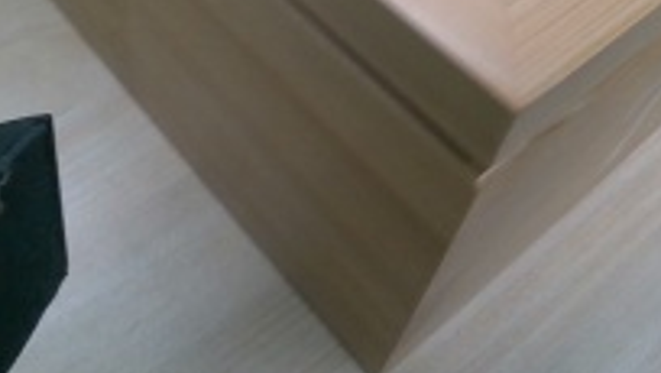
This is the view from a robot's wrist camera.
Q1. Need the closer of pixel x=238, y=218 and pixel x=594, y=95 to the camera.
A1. Pixel x=594, y=95.

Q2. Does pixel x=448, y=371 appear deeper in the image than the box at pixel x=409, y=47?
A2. Yes.

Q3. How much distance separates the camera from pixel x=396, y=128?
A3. Around 85 millimetres.

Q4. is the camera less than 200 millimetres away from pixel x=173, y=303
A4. Yes.

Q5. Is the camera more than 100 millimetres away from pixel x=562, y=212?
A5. Yes.

